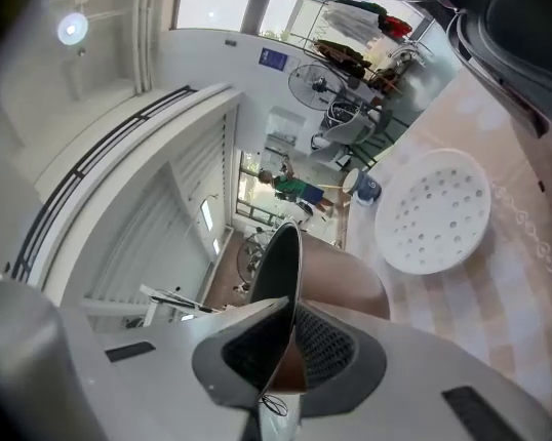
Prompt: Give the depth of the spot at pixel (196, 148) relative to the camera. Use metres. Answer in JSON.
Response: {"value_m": 2.31}

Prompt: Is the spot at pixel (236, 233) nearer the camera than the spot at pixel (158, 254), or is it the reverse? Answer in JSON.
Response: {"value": "spot at pixel (158, 254)"}

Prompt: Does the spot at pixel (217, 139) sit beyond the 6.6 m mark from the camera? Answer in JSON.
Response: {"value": false}

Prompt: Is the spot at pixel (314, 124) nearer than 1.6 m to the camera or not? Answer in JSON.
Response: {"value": false}

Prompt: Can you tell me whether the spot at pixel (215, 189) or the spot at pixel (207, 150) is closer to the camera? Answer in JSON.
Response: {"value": "spot at pixel (207, 150)"}

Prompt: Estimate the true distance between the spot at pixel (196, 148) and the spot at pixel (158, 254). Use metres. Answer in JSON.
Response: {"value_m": 1.98}

